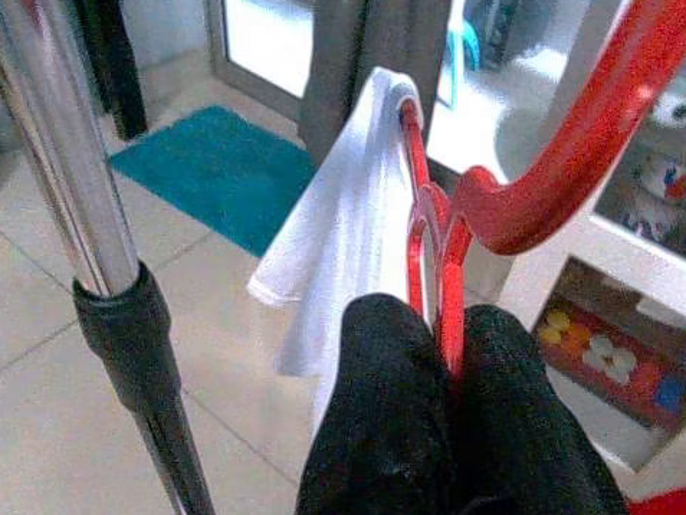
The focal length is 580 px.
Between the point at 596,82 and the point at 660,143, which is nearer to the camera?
the point at 596,82

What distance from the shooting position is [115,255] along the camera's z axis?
0.19m

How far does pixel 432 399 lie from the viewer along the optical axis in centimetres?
6.8

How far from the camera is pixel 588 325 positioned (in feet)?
2.57

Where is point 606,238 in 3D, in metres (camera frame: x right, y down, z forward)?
(0.292, -0.022, 0.623)

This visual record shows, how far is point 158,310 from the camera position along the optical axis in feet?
0.72

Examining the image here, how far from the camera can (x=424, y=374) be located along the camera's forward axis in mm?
71

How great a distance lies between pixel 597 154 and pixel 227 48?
1.59m

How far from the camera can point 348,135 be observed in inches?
7.87

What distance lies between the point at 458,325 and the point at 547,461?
0.03 meters

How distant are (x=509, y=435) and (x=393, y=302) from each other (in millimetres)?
29

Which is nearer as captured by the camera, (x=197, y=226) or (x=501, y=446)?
(x=501, y=446)

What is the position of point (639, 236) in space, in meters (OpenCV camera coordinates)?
(0.326, -0.023, 0.614)

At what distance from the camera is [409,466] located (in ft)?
0.20

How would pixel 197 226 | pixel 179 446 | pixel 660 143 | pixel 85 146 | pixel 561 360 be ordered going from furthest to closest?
pixel 197 226
pixel 561 360
pixel 660 143
pixel 179 446
pixel 85 146

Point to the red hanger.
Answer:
(560, 150)

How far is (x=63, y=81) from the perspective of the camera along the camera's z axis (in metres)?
0.14

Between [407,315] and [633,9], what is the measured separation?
0.05m
